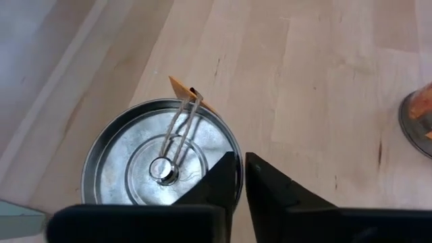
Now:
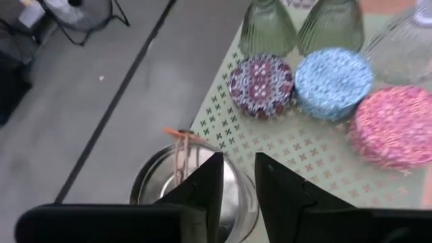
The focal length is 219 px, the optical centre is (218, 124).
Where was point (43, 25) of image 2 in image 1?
out of view
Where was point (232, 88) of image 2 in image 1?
out of view
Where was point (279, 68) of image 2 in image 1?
out of view
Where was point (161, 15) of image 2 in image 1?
out of view
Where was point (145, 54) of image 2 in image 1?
out of view
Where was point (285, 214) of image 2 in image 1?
on the gripper
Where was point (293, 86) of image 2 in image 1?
out of view
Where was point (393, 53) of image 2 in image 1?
out of view
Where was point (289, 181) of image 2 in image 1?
on the gripper
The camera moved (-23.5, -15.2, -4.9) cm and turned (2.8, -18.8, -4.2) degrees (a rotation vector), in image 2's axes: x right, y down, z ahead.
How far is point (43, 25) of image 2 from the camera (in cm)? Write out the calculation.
In image 1: out of view, so can't triangulate
Depth ≈ 252.6 cm
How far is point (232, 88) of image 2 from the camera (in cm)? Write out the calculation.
In image 1: out of view, so can't triangulate
Depth ≈ 21.6 cm
